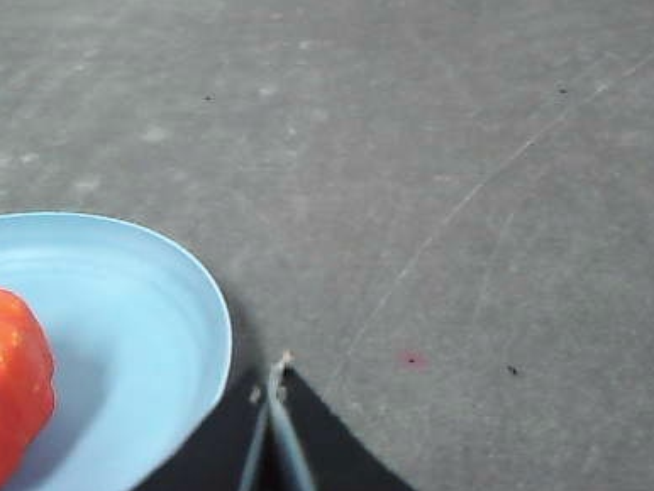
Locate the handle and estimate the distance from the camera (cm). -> not visible
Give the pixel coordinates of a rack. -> not visible
